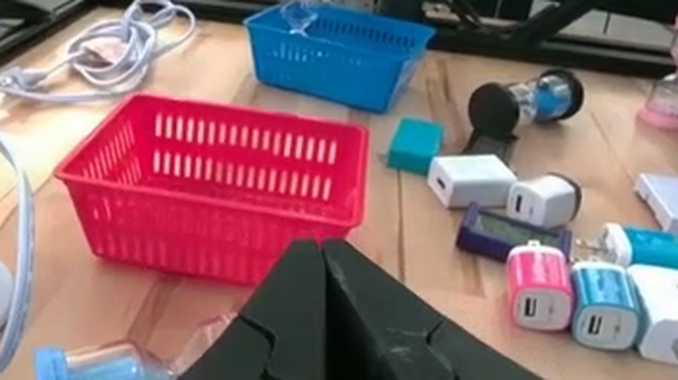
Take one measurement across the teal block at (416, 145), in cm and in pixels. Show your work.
Real span: about 3.5 cm
Edge pixels: (393, 138), (438, 153)
Span in the image = sqrt((438 - 393)^2 + (153 - 138)^2) = 47 px
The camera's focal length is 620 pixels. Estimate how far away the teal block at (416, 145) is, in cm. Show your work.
Distance from the camera = focal length * real span / span in the image = 620 * 3.5 / 47 = 46.2 cm
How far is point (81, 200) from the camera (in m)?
0.312
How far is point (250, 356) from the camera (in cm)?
6.6
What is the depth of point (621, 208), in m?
0.434
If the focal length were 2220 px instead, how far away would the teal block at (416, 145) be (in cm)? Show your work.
Distance from the camera = focal length * real span / span in the image = 2220 * 3.5 / 47 = 165.3 cm
